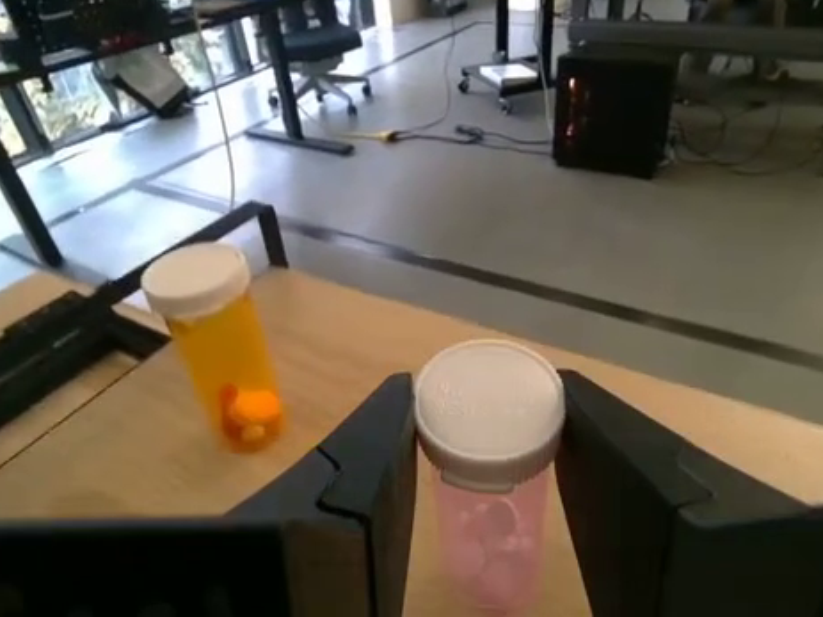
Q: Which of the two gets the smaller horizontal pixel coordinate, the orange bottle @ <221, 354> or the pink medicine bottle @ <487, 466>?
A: the orange bottle
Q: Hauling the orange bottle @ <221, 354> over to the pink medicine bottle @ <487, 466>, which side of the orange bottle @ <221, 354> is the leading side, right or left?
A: right
